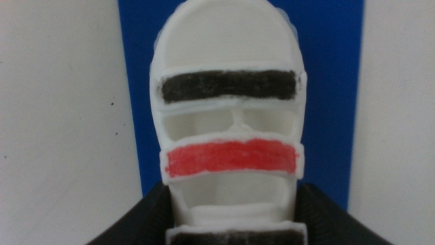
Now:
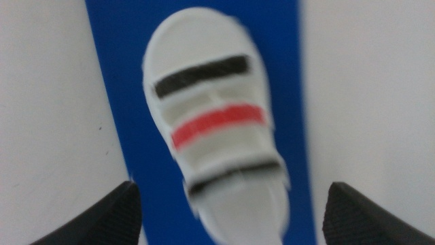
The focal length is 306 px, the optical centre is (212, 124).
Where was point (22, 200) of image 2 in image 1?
[13, 174]
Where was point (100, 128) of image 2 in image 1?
[112, 103]
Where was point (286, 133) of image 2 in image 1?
[330, 139]
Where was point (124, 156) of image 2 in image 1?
[136, 140]
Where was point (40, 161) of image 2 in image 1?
[38, 133]
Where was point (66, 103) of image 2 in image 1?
[76, 69]
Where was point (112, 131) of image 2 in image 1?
[126, 109]
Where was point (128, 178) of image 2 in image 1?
[138, 167]
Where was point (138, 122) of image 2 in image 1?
hidden
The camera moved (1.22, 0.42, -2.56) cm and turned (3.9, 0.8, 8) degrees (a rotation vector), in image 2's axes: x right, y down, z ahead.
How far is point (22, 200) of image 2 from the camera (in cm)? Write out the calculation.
In image 1: (13, 174)
Lens distortion: small
Without the rotation = (13, 174) rotated by (-3.9, -0.8, -8) degrees = (14, 225)
Parallax in y = 225 - 200 = 25 px
Pixels from centre = 225 - 124 = 101 px
Depth = (focal length * move down - pixels from centre * move ahead) / parallax = (306 * 0.42 - 101 * (-2.56)) / 25 = (128.52 - (-258.56)) / 25 = 387.08 / 25 = 15.5 cm
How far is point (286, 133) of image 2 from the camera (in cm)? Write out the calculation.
In image 1: (330, 139)
Lens distortion: small
Without the rotation = (330, 139) rotated by (-3.9, -0.8, -8) degrees = (328, 143)
Parallax in x = 328 - 286 = 42 px
Pixels from centre = 328 - 212 = 116 px
Depth = (focal length * move right - pixels from centre * move ahead) / parallax = (306 * 1.22 - 116 * (-2.56)) / 42 = (373.32 - (-296.96)) / 42 = 670.28 / 42 = 16.0 cm
